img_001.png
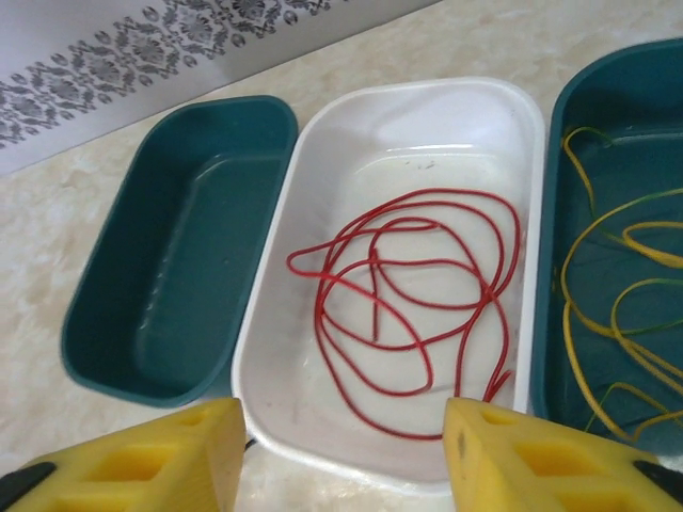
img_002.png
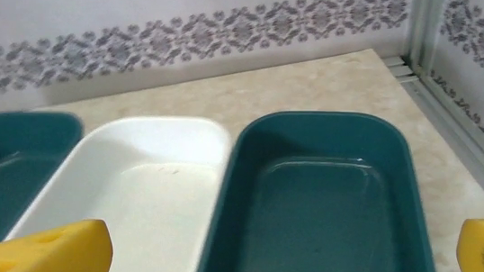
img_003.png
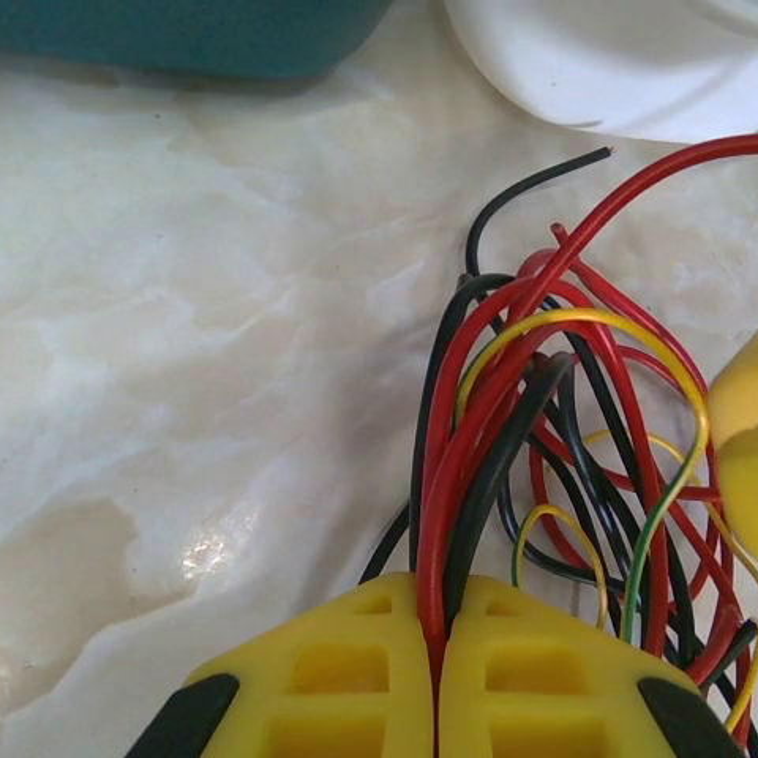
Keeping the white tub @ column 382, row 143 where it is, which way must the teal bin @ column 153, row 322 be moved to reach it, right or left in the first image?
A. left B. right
B

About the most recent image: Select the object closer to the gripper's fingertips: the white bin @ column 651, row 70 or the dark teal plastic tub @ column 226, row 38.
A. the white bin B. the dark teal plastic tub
B

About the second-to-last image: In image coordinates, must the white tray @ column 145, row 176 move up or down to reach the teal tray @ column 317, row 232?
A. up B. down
B

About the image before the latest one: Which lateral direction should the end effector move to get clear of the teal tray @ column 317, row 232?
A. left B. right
A

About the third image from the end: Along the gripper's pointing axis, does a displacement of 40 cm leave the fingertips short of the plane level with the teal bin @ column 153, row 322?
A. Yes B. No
B

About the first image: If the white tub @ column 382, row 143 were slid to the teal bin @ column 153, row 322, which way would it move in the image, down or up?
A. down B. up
A

